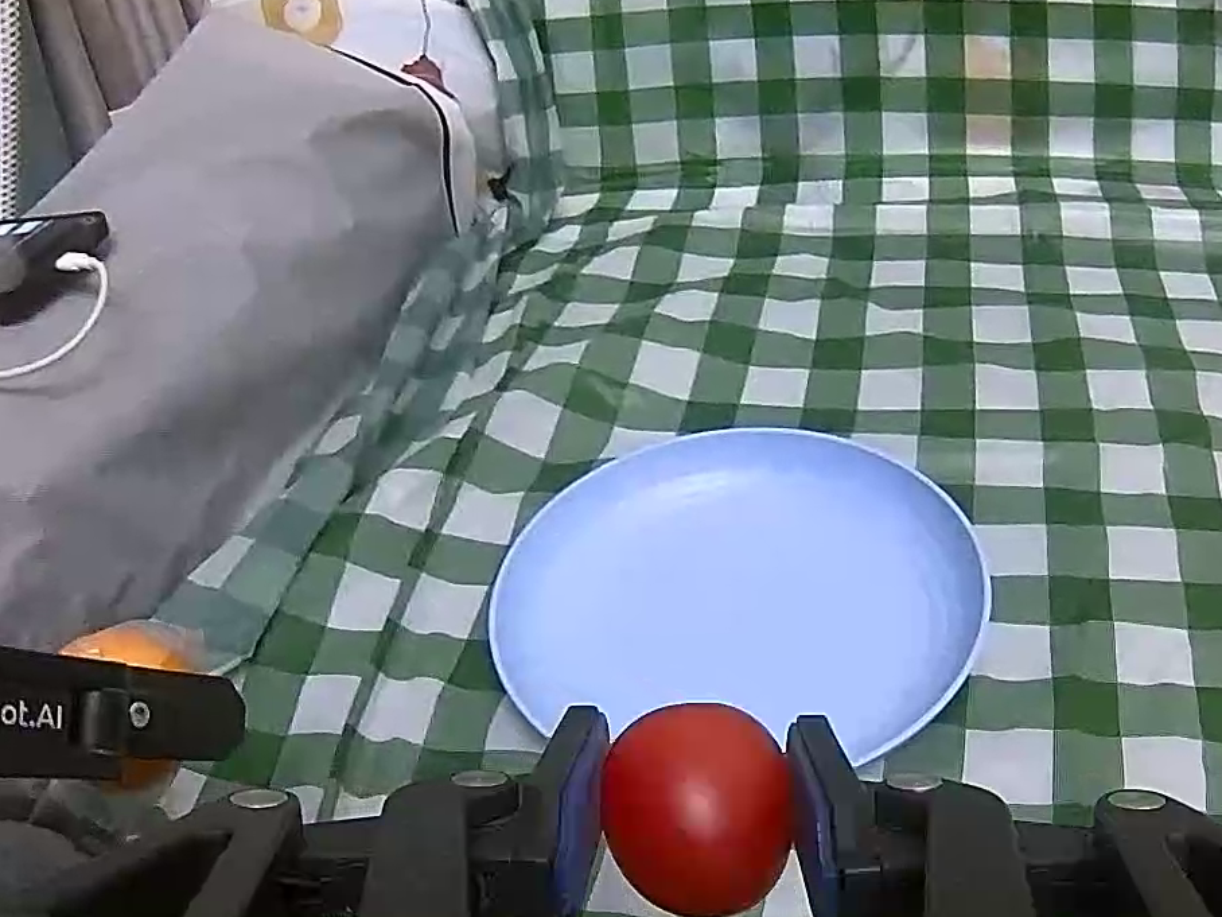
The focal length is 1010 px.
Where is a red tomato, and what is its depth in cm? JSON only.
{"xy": [696, 785], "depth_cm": 12.4}
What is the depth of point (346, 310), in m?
0.550
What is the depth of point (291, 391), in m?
0.509
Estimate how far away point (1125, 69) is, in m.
0.615
